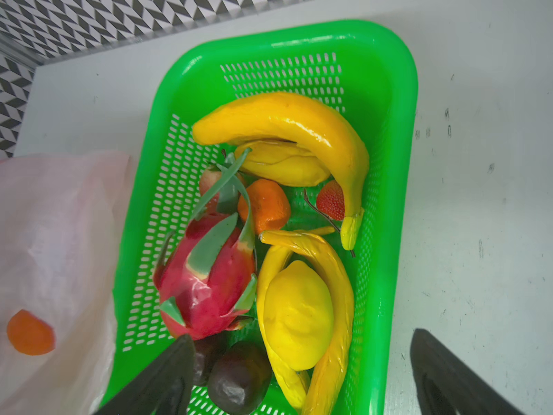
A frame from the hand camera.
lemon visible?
Yes
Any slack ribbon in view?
No
